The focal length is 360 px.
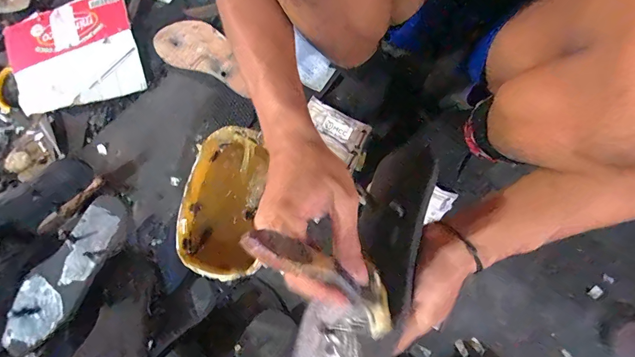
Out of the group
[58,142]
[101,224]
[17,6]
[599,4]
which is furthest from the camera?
[17,6]

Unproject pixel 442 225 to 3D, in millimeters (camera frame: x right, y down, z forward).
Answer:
(112, 43, 328)

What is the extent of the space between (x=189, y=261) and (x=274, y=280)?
13.0cm

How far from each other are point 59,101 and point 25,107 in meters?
0.078

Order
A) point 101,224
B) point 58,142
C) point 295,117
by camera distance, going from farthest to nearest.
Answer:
point 58,142, point 101,224, point 295,117

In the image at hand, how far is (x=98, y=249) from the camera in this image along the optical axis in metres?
0.451

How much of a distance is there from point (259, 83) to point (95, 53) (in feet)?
1.507

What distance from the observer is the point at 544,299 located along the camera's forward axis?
0.535m

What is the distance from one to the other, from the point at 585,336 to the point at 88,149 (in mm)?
802

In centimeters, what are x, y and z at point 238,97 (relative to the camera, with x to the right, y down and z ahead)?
(-13.0, -13.2, 57.2)

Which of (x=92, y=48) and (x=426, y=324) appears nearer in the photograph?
(x=426, y=324)

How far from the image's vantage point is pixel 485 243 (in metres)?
0.311

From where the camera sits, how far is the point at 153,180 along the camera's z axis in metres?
0.572

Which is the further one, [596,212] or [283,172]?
[596,212]

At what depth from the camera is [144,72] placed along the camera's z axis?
605 millimetres

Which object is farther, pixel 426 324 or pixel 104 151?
pixel 104 151

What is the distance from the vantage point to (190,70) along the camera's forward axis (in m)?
0.597

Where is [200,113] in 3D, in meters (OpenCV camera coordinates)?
(-0.200, -0.110, 0.592)

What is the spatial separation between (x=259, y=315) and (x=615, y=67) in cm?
45.5

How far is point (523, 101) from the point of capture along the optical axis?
0.934 ft

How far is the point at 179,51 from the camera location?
60.2 cm

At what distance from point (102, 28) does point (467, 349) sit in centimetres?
78.4

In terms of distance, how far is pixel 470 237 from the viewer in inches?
12.34
